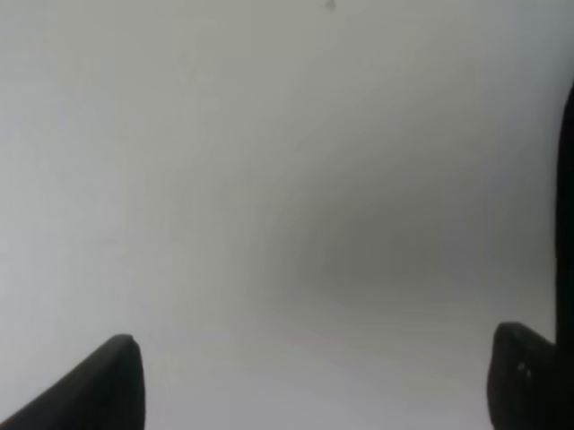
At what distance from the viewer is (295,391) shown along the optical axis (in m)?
0.185

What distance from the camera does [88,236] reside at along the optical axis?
17.1cm

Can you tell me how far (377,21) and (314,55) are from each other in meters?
0.021

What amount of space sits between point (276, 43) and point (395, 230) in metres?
0.069

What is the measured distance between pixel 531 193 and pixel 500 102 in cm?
3.1

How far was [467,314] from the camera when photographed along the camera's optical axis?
18.2 cm

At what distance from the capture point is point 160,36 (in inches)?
6.39

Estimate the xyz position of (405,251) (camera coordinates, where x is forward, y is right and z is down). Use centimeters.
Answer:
(17.7, 3.7, 1.1)

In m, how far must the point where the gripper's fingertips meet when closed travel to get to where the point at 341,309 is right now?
0.058

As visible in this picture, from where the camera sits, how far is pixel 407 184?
173mm

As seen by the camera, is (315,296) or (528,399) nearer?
(528,399)

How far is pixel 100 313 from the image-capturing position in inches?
6.94

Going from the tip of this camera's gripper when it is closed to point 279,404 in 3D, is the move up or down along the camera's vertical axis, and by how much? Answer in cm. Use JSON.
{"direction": "down", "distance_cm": 3.3}

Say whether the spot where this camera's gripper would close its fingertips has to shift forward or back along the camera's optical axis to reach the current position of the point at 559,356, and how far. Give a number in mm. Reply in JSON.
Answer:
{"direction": "back", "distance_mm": 22}

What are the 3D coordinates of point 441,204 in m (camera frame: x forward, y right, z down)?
(0.175, 0.048, -0.004)

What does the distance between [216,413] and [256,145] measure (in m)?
0.091

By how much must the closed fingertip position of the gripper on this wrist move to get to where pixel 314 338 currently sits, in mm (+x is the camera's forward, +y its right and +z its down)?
(58, 4, 10)

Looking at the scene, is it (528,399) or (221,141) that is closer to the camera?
(528,399)

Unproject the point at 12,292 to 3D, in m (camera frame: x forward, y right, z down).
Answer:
(0.173, -0.088, 0.023)

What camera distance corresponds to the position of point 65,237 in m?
0.171

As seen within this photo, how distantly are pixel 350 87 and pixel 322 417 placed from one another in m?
0.111

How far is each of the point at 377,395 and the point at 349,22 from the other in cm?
12.2

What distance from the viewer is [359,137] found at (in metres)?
0.170

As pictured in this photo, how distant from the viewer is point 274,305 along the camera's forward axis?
0.179 m
